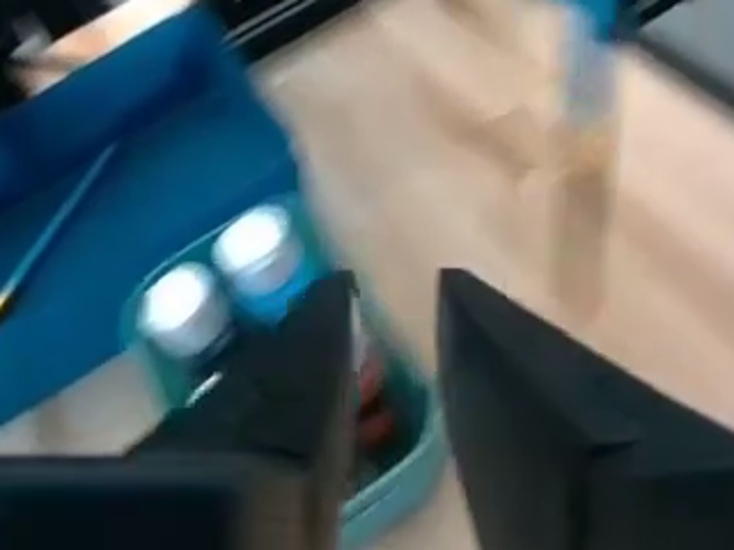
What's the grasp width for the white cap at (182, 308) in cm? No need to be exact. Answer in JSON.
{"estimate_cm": 3}
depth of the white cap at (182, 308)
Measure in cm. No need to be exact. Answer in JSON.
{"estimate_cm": 29}
